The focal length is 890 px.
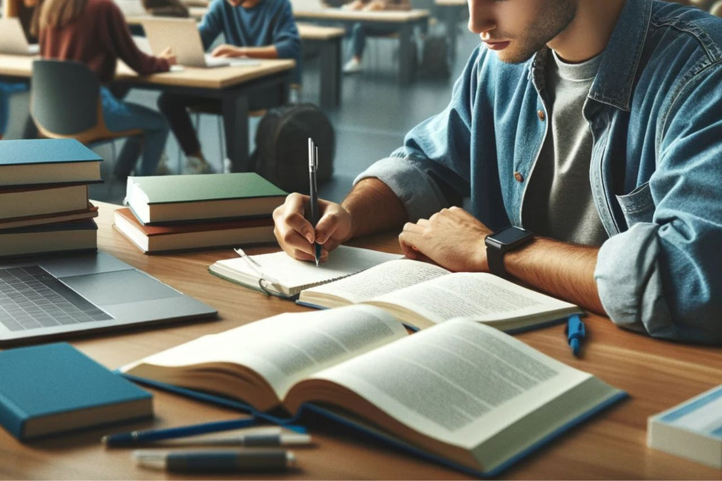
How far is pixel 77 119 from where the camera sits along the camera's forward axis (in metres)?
4.20

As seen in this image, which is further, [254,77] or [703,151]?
[254,77]

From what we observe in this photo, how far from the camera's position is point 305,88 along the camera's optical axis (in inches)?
356

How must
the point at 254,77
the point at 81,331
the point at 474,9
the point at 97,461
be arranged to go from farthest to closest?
1. the point at 254,77
2. the point at 474,9
3. the point at 81,331
4. the point at 97,461

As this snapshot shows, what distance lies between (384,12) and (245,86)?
15.7ft

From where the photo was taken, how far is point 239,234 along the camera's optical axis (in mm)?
1462

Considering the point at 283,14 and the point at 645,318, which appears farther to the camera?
the point at 283,14

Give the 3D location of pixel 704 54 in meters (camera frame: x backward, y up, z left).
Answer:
(-1.28, 0.27, -0.49)

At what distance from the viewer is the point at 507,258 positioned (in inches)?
50.4

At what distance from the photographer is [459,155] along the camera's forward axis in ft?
5.63

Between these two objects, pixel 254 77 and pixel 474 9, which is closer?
pixel 474 9

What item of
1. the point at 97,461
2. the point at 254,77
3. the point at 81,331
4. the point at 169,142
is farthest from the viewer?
the point at 169,142

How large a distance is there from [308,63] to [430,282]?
310 inches

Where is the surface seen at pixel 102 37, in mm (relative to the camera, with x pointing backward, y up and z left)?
(-4273, 975, 1245)

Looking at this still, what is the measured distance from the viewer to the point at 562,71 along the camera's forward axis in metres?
1.50

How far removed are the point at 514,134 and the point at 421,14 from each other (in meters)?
7.58

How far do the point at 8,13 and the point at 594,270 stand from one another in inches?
202

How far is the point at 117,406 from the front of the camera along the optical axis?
0.82m

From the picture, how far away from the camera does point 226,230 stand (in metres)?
1.45

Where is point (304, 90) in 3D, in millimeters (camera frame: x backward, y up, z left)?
(-8938, 1505, 564)

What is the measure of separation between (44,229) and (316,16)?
7.74m

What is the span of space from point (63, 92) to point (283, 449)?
374 cm

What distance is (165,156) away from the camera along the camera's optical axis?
5.52 metres
